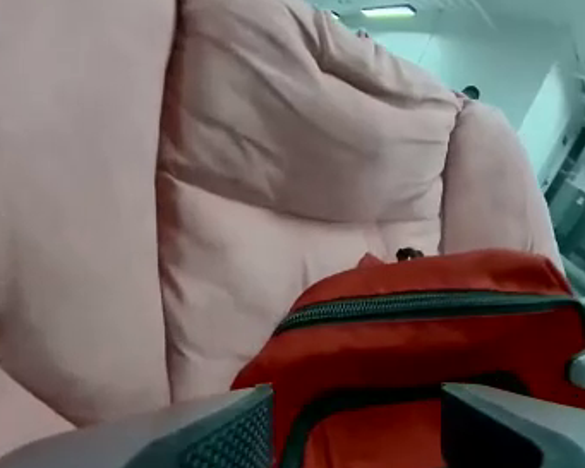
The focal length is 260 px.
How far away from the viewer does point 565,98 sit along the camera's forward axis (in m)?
2.10

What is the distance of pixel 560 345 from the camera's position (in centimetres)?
12.3

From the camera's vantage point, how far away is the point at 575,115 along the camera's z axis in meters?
2.43

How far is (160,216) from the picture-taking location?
187 millimetres

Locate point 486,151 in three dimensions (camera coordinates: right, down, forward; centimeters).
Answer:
(28.2, -13.5, 31.4)

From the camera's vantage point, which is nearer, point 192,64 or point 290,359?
point 290,359

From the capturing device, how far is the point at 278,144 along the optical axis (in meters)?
0.21

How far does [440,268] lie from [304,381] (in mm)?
117

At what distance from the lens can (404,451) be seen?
5.38 inches

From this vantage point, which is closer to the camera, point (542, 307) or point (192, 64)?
point (542, 307)

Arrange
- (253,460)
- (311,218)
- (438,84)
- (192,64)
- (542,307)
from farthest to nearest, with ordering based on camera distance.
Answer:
(438,84) → (311,218) → (192,64) → (542,307) → (253,460)

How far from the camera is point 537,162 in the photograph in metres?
2.68

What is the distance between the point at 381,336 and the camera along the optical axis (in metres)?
0.13

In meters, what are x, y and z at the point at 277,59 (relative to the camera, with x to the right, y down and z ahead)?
(-0.017, -0.136, 0.190)

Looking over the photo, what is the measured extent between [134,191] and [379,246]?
23.7 cm

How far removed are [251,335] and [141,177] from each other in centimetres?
13.9

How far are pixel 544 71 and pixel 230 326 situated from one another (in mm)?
3706

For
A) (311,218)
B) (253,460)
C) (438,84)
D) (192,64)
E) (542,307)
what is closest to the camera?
(253,460)

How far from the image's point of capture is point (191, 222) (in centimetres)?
19.3

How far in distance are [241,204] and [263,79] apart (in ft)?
0.32

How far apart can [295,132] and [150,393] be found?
0.21 meters

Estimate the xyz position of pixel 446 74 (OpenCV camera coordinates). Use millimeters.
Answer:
(1914, -2223, 2812)
